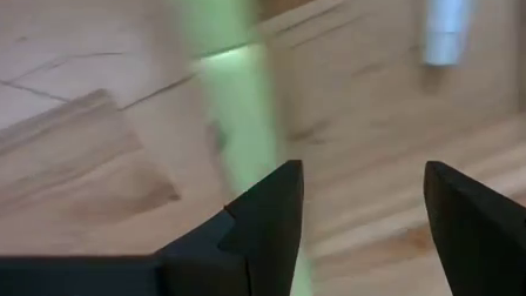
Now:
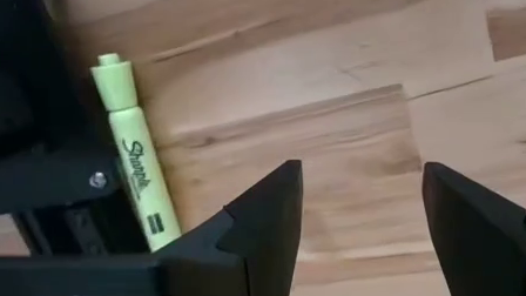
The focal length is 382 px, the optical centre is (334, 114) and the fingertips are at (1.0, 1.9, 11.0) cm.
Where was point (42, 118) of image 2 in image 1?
out of view
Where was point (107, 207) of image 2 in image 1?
out of view
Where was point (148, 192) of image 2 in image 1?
out of view
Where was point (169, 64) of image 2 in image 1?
out of view
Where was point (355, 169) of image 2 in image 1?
[87, 216]
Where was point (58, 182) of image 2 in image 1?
out of view
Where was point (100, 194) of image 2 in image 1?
out of view
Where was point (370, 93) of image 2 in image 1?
[62, 110]
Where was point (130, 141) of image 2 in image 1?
out of view
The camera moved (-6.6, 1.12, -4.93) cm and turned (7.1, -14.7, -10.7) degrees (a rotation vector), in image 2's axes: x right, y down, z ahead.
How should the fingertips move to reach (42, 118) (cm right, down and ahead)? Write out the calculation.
In image 1: out of view, so can't triangulate
Depth by eye ~ 19.6 cm
Right of the camera ~ -15.2 cm
Down from the camera ~ 0.2 cm
From the fingertips = (right, down, depth) - fingertips = (-15.2, 0.2, 19.6) - (1.0, 1.9, 11.0) = (-16.2, -1.7, 8.6) cm
Between the fingers? no
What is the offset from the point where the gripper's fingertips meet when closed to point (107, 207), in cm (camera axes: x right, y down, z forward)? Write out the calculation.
In image 1: out of view, so can't triangulate
Depth by eye ~ 21.7 cm
Right of the camera ~ -13.1 cm
Down from the camera ~ 5.3 cm
From the fingertips = (right, down, depth) - fingertips = (-13.1, 5.3, 21.7) - (1.0, 1.9, 11.0) = (-14.1, 3.4, 10.7) cm
Between the fingers? no
